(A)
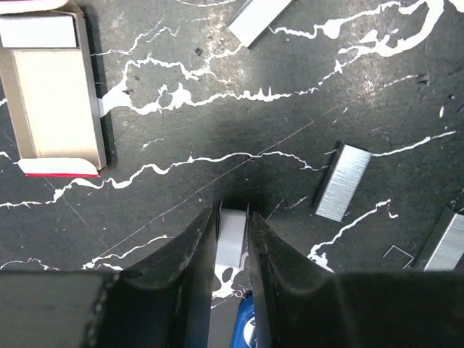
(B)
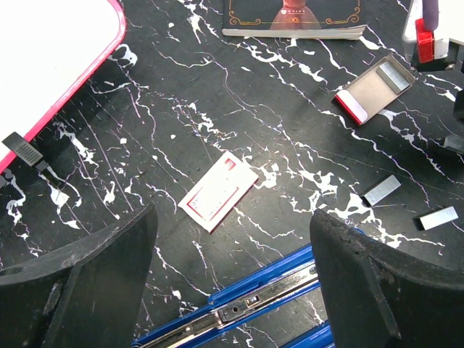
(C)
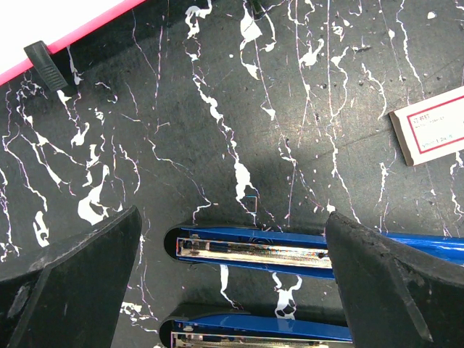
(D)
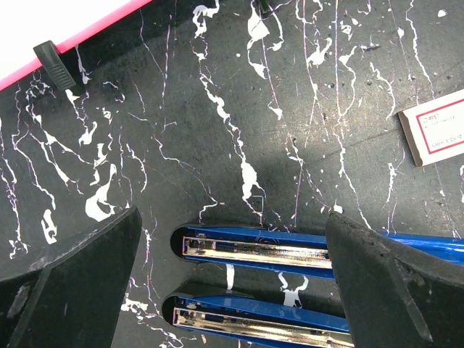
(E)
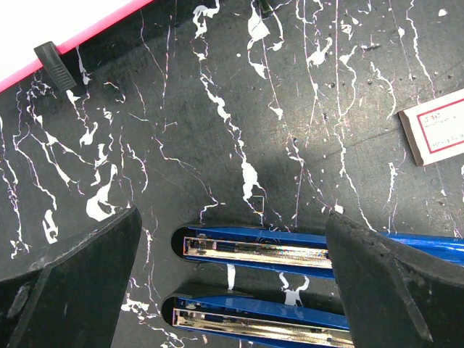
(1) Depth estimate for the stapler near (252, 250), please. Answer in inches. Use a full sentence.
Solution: The estimated depth of the stapler near (252, 250) from the camera is 8.3 inches.
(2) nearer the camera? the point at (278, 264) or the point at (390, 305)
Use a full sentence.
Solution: When the point at (278, 264) and the point at (390, 305) are compared by distance to the camera, the closer is the point at (390, 305).
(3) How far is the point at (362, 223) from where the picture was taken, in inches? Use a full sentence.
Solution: The depth of the point at (362, 223) is 8.7 inches.
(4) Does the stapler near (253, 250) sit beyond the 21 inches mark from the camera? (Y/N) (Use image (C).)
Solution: N.
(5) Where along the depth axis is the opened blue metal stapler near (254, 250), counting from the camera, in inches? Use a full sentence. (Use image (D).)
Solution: From where the picture was taken, the opened blue metal stapler near (254, 250) is about 8.3 inches away.
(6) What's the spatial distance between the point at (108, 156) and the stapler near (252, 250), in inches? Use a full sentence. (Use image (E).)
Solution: The distance separating the point at (108, 156) and the stapler near (252, 250) is roughly 5.5 inches.
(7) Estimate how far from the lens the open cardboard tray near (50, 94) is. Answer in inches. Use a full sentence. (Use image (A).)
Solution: The distance from the camera to the open cardboard tray near (50, 94) is 5.7 inches.
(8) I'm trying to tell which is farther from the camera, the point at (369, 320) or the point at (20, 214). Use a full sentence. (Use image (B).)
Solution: Of the point at (369, 320) and the point at (20, 214), the camera is farther from the point at (20, 214).
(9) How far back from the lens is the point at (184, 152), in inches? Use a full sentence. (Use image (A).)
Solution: The z-distance from the camera to the point at (184, 152) is 5.8 inches.
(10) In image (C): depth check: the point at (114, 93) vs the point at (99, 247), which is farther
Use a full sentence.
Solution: Depth comparison of the point at (114, 93) and the point at (99, 247): the farther is the point at (114, 93).
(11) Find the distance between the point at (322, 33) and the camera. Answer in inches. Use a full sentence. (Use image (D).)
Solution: The estimated depth of the point at (322, 33) from the camera is 8.6 inches.
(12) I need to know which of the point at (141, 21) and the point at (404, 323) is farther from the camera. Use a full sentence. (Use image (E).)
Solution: Between the point at (141, 21) and the point at (404, 323), the one lying at greater depth is the point at (141, 21).
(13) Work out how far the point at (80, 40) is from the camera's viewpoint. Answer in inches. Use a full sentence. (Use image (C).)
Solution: Along the camera's viewing axis, the point at (80, 40) is 9.8 inches out.
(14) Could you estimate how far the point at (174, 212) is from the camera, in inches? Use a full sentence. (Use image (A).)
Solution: Looking through the camera, the point at (174, 212) is about 6.2 inches away.
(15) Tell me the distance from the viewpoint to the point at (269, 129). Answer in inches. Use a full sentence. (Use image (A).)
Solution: From where the picture was taken, the point at (269, 129) is about 5.5 inches away.
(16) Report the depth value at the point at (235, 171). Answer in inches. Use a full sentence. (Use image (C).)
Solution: From the lens, the point at (235, 171) is about 9.3 inches away.
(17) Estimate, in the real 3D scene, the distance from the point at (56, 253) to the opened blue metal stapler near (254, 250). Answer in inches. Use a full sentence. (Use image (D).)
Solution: Measured point to point, the point at (56, 253) and the opened blue metal stapler near (254, 250) are 5.5 inches apart.
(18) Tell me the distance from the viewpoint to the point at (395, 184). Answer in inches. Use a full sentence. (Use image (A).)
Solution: The range from the camera to the point at (395, 184) is 5.5 inches.
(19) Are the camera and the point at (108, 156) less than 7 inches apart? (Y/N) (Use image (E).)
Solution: N.
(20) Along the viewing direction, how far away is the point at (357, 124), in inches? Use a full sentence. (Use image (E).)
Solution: Seen from the camera, the point at (357, 124) lies at a depth of 8.6 inches.
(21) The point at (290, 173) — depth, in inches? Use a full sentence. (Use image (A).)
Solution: The depth at the point at (290, 173) is 5.7 inches.
